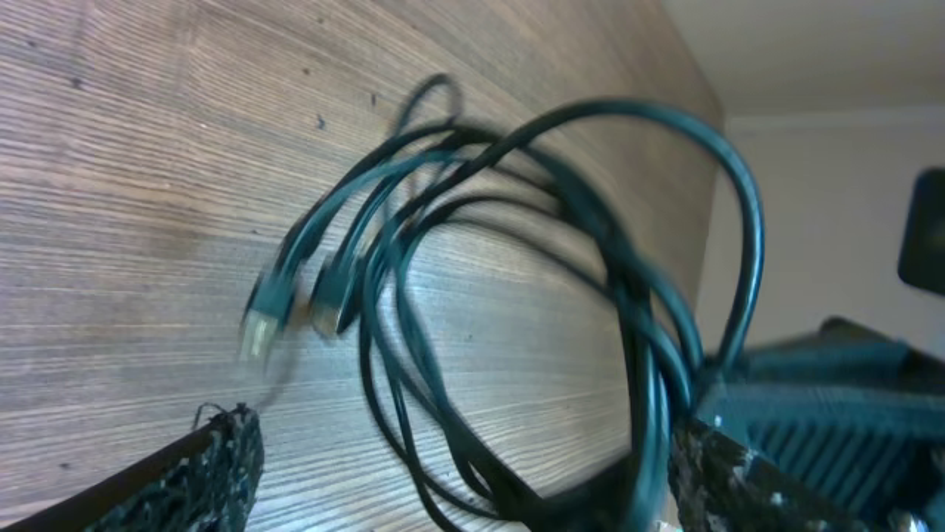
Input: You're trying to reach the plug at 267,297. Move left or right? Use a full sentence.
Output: To reach the plug at 267,297, the hand has to go left.
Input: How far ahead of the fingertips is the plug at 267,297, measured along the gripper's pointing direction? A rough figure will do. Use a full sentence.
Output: In the pointing direction, the distance still to close between the jaws and the plug at 267,297 is 0.15 m.
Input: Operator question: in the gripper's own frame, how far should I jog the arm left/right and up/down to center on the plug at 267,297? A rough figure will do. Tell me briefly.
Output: Move 0.11 m to the left and 0.06 m down.
